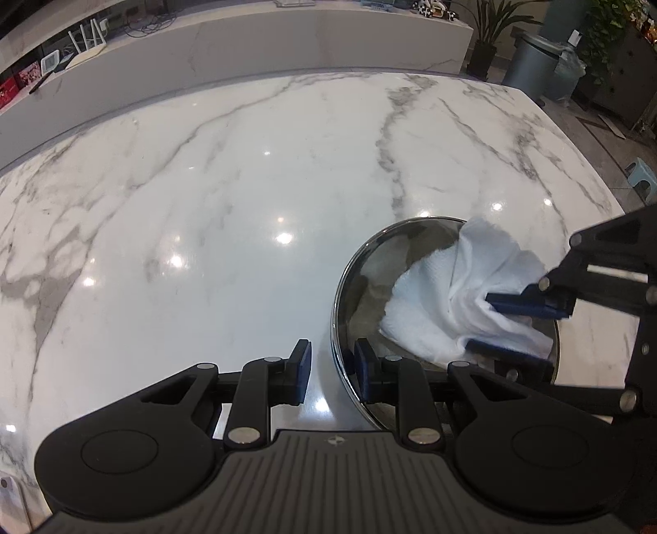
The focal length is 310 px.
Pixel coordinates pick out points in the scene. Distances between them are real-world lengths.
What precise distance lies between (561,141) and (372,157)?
38.2 centimetres

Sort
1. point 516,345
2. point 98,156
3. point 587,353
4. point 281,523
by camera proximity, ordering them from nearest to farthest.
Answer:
point 281,523 < point 516,345 < point 587,353 < point 98,156

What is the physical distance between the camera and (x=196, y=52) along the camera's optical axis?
2.979ft

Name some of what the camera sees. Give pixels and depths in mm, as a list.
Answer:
- marble counter (205, 197): 250 mm
- raised ledge (287, 44): 1008 mm
- potted plant (488, 37): 1124 mm
- bin (529, 66): 1097 mm

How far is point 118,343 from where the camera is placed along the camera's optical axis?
0.182 m

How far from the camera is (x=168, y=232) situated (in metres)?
0.230

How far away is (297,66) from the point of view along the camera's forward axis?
1.112 m

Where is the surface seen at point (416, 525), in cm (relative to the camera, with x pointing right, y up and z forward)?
(1.2, -3.8, 3.4)

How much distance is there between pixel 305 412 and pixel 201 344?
0.273 feet

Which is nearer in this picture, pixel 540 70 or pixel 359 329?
pixel 359 329

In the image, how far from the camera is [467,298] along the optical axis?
16.4 centimetres

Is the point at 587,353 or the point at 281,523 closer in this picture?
the point at 281,523

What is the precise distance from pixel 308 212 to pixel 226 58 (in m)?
1.187

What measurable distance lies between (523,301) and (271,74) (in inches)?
53.86

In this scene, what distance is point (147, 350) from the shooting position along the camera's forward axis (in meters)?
0.184

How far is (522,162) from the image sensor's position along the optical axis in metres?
0.324

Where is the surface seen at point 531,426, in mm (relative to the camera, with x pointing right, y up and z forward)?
(45, -35, 53)

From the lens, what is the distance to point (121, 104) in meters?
0.943
